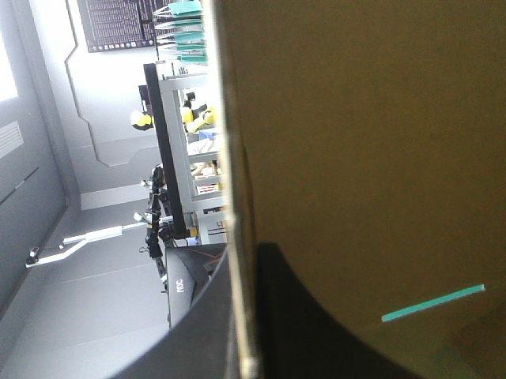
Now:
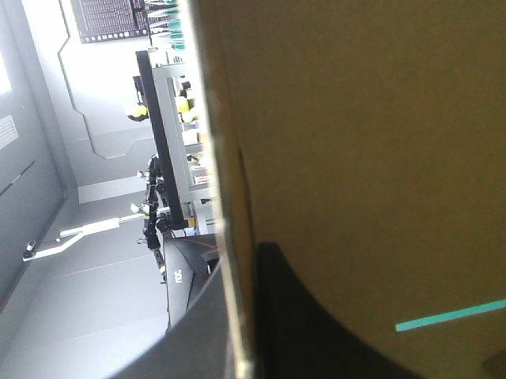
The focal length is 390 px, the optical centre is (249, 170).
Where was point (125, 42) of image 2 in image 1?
[131, 52]
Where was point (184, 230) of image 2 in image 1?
[186, 240]
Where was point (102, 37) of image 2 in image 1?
[109, 46]
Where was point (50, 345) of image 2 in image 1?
[49, 352]
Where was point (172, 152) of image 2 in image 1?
[176, 162]
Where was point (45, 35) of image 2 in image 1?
[53, 43]
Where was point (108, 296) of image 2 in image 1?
[108, 304]
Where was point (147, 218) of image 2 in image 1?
[150, 227]
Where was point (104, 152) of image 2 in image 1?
[108, 160]
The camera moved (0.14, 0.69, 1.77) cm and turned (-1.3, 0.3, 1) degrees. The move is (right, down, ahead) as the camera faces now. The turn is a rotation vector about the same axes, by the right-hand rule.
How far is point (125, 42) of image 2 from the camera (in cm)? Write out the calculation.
In image 1: (131, 52)
Lens distortion: small
Without the rotation = (131, 52) rotated by (1.3, -0.3, -1) degrees = (126, 44)
Shift in y = 44 − 42 = 2 px, too small to triangulate
Depth by eye ≈ 379.7 cm
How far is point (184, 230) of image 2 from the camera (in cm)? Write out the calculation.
In image 1: (186, 240)
Lens distortion: small
Without the rotation = (186, 240) rotated by (1.3, -0.3, -1) degrees = (185, 232)
Shift in y = 232 − 230 = 2 px, too small to triangulate
Depth by eye ≈ 146.7 cm
